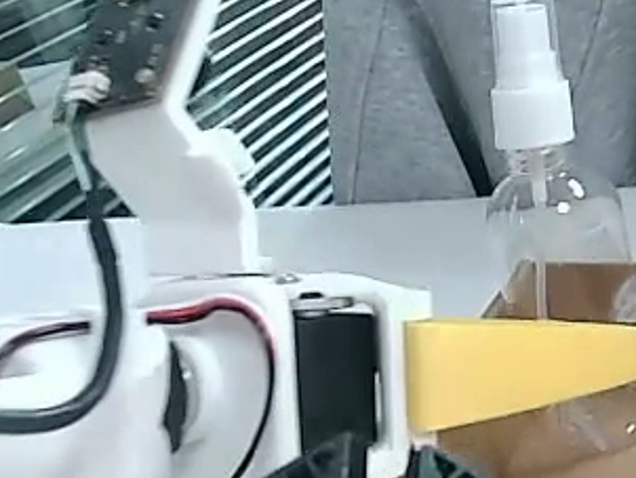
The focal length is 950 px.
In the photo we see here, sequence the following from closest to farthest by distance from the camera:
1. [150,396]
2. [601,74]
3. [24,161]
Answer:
1. [150,396]
2. [601,74]
3. [24,161]

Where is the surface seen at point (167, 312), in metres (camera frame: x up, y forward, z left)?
(-0.016, 0.207, 0.032)

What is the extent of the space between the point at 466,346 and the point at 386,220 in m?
0.339

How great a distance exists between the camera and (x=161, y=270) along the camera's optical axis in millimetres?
230

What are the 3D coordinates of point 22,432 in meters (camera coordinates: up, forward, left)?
(-0.034, 0.168, 0.051)

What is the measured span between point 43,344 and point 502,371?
113mm

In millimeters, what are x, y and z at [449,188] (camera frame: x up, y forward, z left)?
(30, 557, -77)

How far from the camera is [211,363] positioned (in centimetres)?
20.4

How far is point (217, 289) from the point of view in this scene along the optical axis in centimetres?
20.9

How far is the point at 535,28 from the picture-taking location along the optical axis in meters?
0.271

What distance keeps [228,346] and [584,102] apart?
0.310 metres

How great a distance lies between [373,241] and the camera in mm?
546

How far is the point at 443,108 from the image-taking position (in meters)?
0.530

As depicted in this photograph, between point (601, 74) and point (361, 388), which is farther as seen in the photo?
point (601, 74)

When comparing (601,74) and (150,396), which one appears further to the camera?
(601,74)

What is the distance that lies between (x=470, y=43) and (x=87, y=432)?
351 mm

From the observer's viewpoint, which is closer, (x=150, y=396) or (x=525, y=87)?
(x=150, y=396)

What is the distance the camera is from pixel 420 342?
8.64 inches

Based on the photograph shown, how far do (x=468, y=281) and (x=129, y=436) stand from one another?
0.301 m

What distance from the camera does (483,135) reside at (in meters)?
0.518

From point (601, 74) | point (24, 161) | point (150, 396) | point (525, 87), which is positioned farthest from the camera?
point (24, 161)

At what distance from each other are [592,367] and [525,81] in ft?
0.284

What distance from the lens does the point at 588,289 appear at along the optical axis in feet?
0.989
